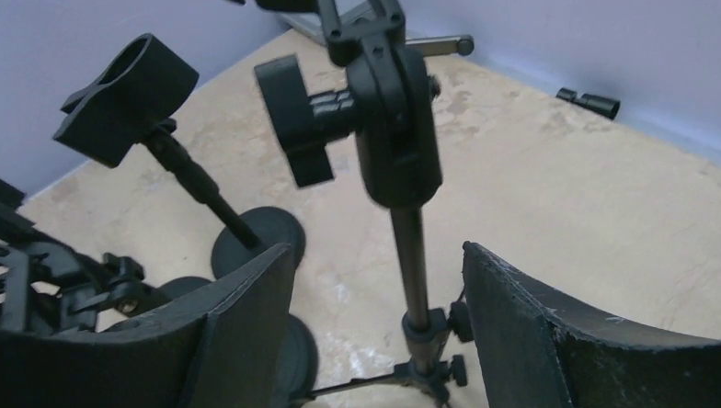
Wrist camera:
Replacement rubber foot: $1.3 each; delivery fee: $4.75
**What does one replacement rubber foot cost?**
One replacement rubber foot costs $1.3.

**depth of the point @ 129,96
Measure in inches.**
~11.0 inches

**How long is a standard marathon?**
A standard marathon is about 42.2 kilometres long.

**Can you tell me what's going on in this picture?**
Several black stands and holders, some with round bases, are on a pale beige surface in front of a bluish-grey wall, with dark gripper fingers reaching in from the bottom.

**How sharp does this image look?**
Somewhat soft and blurry

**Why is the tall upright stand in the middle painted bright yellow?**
The upright stand in the middle is actually black, not bright yellow.

